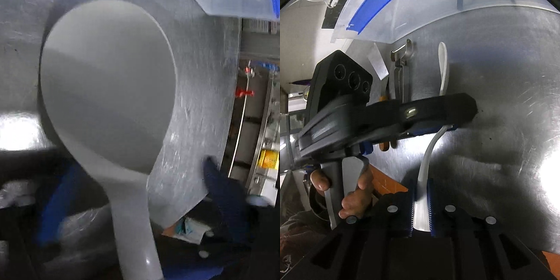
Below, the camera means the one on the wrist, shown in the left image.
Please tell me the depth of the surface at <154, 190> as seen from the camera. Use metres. It's roughly 0.238 metres from the lens.
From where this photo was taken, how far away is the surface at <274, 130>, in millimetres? Roughly 2356 millimetres.
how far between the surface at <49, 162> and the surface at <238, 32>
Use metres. Somewhere around 0.467 metres.
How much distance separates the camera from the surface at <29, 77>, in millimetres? Roughly 98 millimetres from the viewpoint.
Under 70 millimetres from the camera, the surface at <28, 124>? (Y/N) N
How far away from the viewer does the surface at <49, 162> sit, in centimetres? Somewhere near 12.2 centimetres.
